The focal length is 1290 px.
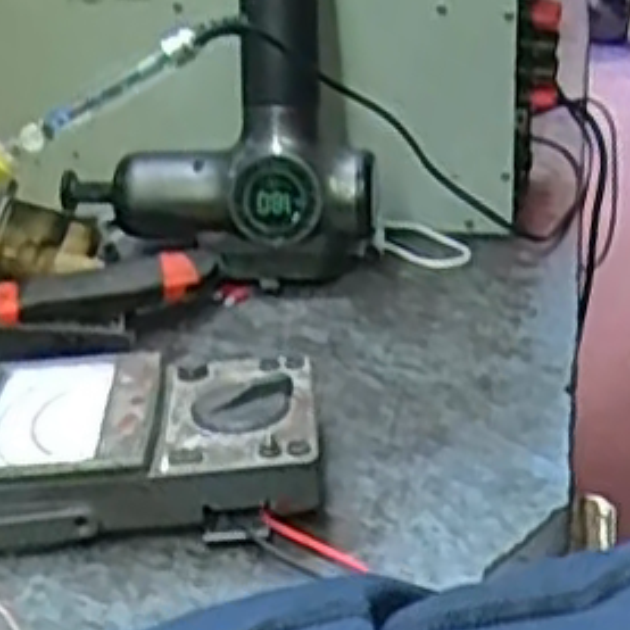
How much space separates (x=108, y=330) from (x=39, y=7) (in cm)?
29.0

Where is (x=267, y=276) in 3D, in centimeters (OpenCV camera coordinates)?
(-3.1, -2.5, 85.8)

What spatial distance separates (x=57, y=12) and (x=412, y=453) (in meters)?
0.454

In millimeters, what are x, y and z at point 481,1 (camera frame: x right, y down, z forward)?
(109, -206, 853)

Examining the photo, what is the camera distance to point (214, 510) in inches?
23.44

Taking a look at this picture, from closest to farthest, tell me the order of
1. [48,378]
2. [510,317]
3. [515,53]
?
[48,378], [510,317], [515,53]

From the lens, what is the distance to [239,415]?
62.1cm

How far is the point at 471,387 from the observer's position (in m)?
0.718

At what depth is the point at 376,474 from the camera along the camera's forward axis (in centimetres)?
64.7

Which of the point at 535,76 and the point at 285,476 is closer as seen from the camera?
the point at 285,476

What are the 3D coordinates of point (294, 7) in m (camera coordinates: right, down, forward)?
(-0.013, -0.196, 0.834)

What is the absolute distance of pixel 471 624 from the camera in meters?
0.330

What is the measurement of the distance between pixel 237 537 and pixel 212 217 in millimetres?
312

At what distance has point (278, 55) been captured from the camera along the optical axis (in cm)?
79.0

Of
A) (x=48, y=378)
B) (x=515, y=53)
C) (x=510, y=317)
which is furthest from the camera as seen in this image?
(x=515, y=53)

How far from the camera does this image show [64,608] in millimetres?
565

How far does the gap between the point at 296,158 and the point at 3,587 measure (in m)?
0.349

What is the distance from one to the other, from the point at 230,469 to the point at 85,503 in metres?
0.068

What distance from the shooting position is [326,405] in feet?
2.327

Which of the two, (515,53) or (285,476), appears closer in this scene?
(285,476)

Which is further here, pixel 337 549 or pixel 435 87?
pixel 435 87

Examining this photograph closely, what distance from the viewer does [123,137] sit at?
0.926 m

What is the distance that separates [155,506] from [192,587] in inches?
1.66
